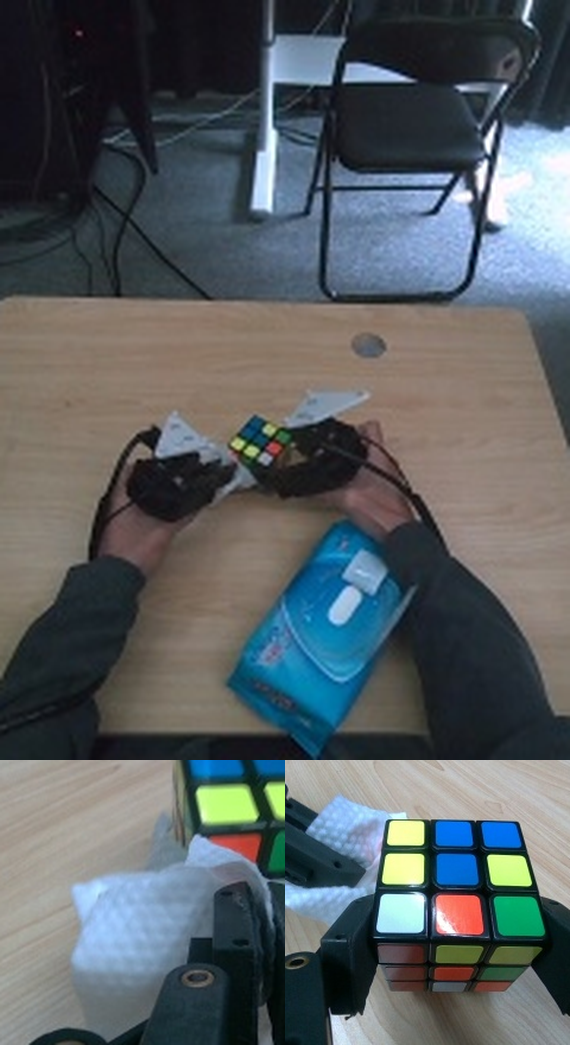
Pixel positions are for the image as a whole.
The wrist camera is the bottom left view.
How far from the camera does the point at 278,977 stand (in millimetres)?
78

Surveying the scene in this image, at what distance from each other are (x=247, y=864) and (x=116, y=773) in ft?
0.52

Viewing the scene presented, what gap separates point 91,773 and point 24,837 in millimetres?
56

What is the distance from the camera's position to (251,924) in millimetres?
78

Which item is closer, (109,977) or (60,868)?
(109,977)

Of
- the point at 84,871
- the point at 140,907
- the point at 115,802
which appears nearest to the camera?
the point at 140,907

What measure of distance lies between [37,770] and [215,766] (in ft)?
0.49

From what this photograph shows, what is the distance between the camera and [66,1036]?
0.06m

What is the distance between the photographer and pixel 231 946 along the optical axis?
2.83 inches

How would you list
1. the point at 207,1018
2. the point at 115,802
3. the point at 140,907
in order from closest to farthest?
the point at 207,1018, the point at 140,907, the point at 115,802

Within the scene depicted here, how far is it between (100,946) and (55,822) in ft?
0.42

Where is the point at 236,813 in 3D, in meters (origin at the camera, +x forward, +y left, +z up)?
(0.096, -0.024, 0.022)

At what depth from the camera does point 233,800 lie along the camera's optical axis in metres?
0.10

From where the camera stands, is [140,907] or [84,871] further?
[84,871]

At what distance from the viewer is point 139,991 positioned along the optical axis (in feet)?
0.30

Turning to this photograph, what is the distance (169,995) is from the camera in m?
0.07

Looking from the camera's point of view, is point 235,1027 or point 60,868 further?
point 60,868

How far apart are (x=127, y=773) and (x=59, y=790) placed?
0.126ft

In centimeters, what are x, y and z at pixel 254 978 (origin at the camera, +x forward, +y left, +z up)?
(7.1, -2.1, -1.4)

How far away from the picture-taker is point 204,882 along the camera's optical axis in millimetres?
89

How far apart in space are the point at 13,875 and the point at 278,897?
0.437 ft

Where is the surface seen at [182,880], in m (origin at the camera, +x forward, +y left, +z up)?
(0.089, -0.009, 0.005)

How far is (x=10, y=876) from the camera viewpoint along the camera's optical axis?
186mm
